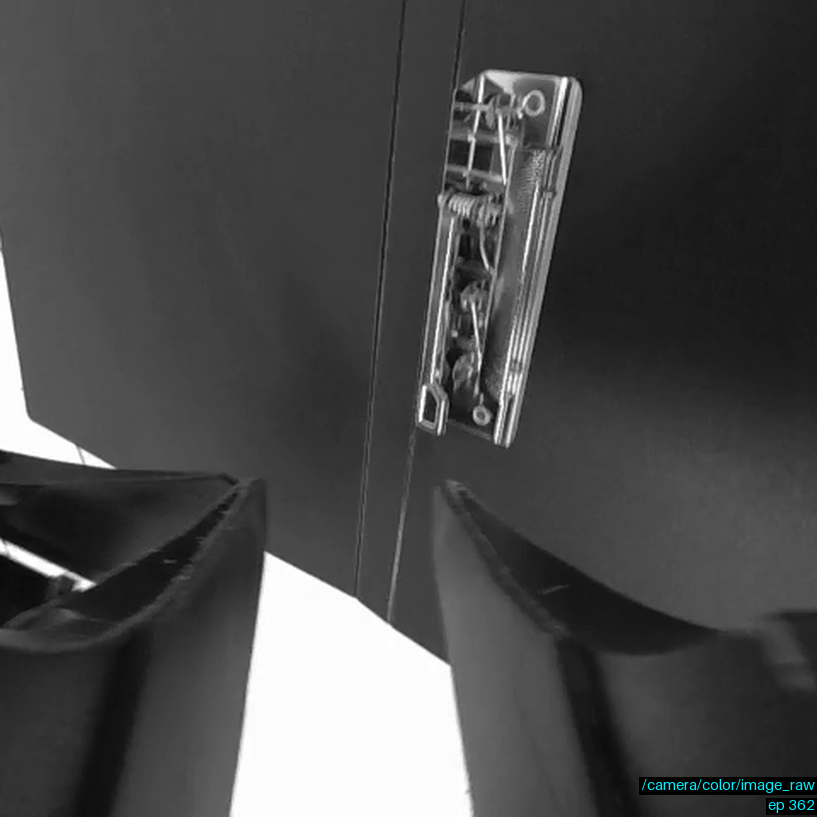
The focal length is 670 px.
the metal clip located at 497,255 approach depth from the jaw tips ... 2.6 inches.
